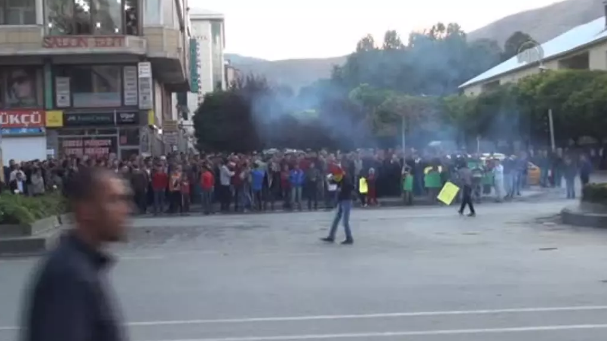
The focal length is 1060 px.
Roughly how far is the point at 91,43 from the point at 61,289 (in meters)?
43.6

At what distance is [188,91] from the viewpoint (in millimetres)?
72393

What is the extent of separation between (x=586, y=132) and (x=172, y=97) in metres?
28.4

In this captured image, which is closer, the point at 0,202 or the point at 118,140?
the point at 0,202

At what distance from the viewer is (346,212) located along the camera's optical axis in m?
20.8

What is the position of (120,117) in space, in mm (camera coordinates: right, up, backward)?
(-8168, 2353, -47353)

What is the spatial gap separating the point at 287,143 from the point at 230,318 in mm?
66037

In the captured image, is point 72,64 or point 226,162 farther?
point 72,64

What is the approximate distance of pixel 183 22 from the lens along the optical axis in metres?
65.2

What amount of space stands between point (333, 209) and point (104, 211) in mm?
29691

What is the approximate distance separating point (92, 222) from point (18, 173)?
3080 cm

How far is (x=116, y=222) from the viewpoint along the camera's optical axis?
3.66 metres

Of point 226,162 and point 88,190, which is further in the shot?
point 226,162

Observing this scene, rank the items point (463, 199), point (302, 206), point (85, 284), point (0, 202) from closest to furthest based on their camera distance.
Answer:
point (85, 284)
point (0, 202)
point (463, 199)
point (302, 206)

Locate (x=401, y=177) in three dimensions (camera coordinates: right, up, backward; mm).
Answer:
(3352, -245, -36206)

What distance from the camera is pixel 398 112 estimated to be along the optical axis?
7271cm

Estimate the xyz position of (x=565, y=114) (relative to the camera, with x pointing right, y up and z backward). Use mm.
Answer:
(16820, 3604, -68346)

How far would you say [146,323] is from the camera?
36.7ft

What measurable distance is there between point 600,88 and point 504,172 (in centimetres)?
3186

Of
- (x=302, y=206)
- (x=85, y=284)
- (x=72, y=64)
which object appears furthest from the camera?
(x=72, y=64)

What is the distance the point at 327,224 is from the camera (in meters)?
26.6

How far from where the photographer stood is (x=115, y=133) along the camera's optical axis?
47.9m

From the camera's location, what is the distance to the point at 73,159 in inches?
1505
